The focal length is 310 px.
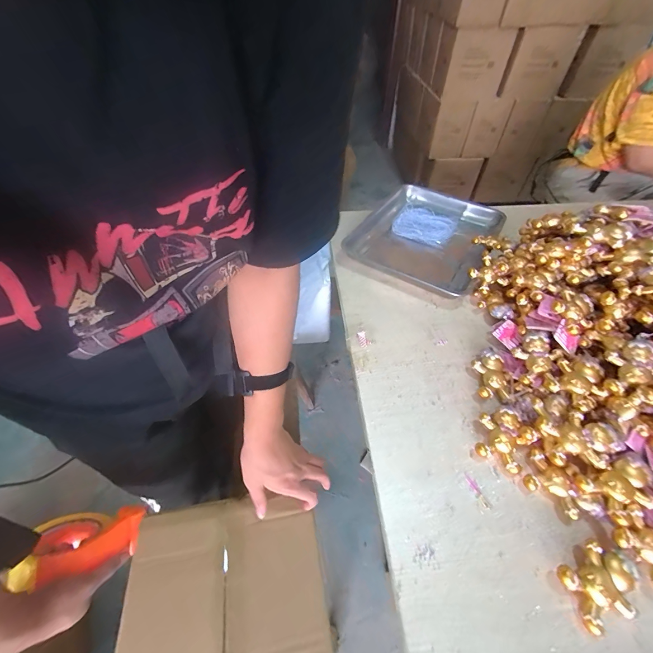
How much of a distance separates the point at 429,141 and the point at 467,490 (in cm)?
203.2

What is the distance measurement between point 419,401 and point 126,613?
0.526 m

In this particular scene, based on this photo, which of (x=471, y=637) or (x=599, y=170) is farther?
(x=599, y=170)

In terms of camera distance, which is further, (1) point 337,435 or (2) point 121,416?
(1) point 337,435

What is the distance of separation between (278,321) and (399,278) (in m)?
0.472

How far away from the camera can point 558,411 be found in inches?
20.75

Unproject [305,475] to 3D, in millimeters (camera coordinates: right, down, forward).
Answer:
(-32, 225, 473)

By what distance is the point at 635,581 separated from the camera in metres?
0.403

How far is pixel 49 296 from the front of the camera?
19.7 centimetres

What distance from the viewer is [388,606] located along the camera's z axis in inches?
35.81

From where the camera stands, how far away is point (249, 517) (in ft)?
1.589

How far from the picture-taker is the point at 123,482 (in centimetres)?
56.7

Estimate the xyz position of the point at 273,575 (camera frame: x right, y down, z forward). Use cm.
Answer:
(-7.4, 34.6, 43.5)

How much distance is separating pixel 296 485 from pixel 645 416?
1.919ft

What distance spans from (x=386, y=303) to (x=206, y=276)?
506mm

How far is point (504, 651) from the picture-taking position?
0.379 m

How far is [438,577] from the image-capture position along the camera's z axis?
42.4cm

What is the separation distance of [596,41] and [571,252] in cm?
156.5

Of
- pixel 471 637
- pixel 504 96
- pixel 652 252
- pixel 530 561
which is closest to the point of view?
pixel 471 637

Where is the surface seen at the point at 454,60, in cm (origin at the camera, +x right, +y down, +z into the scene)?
(62.6, -129.7, 153.0)

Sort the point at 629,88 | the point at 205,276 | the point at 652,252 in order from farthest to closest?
1. the point at 629,88
2. the point at 652,252
3. the point at 205,276

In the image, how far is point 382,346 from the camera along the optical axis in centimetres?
66.3

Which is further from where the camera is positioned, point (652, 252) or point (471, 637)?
point (652, 252)
